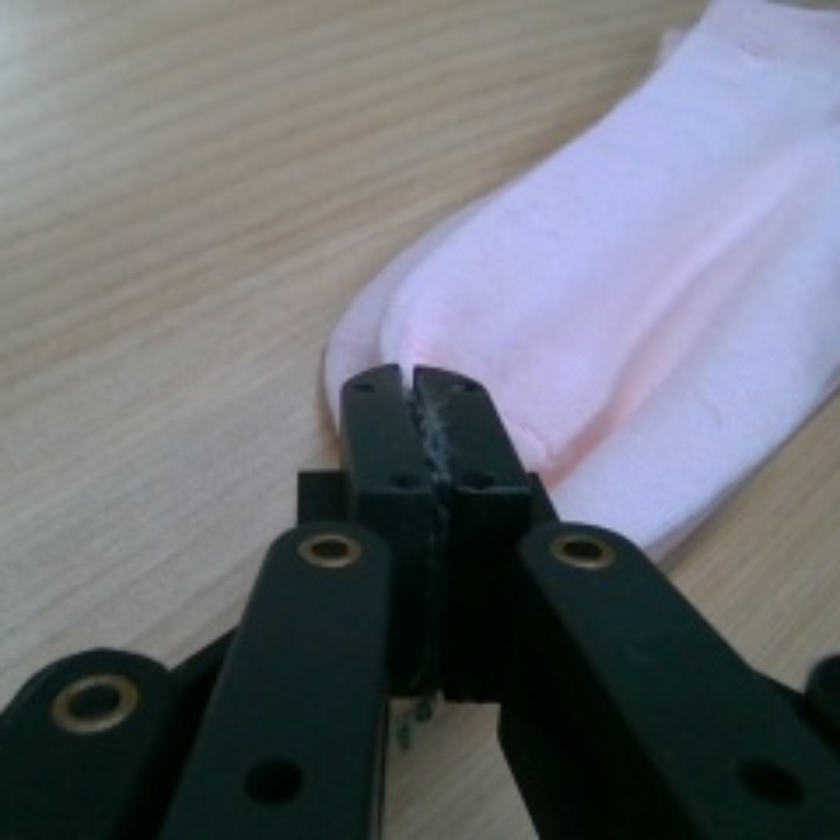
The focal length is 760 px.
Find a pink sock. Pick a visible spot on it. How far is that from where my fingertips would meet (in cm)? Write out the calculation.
Where the fingertips would meet: at (400, 433), depth ≈ 11.2 cm
Pink sock: at (761, 225), depth ≈ 16.1 cm
Forward = object depth − fingertip depth = 16.1 − 11.2 = 4.9 cm
Right of the fingertips ≈ 8.1 cm
Down from the fingertips ≈ -4.3 cm
Straight-line distance = √(forward² + right² + down²) = √(4.9² + 8.1² + (-4.3)²) = 10.4 cm
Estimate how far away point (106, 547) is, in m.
0.109
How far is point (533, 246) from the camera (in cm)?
14.1
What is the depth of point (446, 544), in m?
0.083
